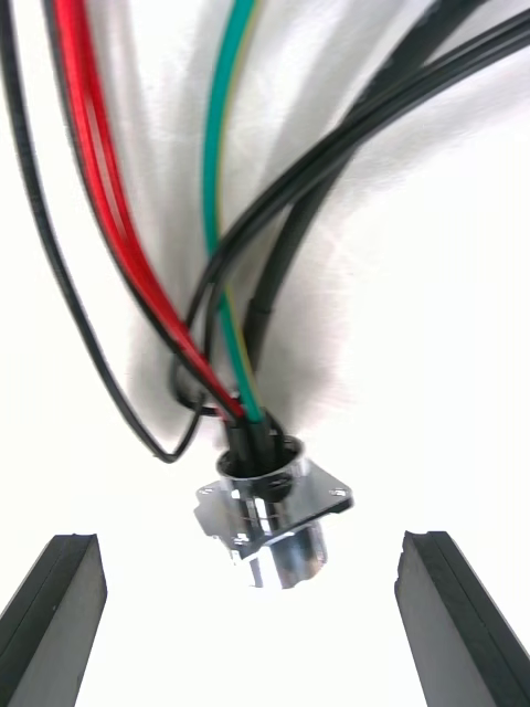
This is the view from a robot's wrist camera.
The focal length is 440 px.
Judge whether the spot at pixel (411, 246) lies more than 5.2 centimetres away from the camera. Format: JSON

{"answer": true}

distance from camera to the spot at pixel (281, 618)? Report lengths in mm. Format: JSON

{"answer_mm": 189}

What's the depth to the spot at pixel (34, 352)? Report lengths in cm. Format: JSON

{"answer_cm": 9.1}

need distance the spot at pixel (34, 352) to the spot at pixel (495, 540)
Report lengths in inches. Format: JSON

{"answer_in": 6.5}

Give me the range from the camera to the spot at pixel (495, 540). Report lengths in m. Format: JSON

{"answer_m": 0.157}

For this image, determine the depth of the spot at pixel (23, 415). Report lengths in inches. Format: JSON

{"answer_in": 4.0}

